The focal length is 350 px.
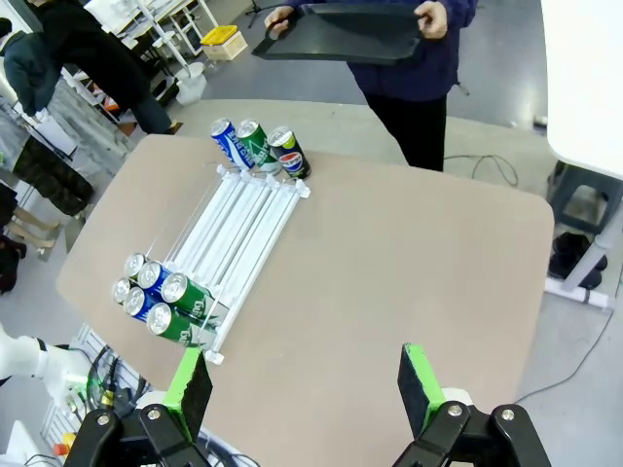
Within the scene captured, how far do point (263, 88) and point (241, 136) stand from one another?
2.078 m

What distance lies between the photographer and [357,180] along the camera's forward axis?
68.5 centimetres

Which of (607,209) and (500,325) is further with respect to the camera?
(607,209)

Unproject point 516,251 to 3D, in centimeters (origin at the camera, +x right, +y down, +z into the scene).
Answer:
(33.5, 1.5, 51.6)

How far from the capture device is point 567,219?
1258 mm

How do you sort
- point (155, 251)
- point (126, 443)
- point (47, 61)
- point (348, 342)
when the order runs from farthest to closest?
point (47, 61), point (155, 251), point (348, 342), point (126, 443)

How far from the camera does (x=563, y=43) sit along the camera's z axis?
2.295 feet

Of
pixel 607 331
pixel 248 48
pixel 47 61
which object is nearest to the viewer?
pixel 607 331

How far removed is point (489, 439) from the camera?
0.266 feet

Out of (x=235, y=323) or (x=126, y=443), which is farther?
(x=235, y=323)

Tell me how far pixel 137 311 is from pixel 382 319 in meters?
0.402

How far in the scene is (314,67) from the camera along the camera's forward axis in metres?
2.419

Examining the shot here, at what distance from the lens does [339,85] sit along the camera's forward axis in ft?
7.326

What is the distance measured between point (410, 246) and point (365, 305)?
0.409 feet

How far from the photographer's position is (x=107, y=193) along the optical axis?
3.283 feet

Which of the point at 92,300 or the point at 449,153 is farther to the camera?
the point at 449,153

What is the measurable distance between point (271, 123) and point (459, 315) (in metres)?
2.043

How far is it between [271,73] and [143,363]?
2480mm

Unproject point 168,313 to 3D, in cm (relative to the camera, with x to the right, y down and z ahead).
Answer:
(-22.1, 11.1, 51.2)

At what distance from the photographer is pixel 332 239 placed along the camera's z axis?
2.107 feet

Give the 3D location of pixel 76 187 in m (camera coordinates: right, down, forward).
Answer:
(-1.911, -0.445, 2.419)

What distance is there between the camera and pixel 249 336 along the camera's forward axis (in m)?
0.607

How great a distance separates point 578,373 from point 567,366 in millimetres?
63
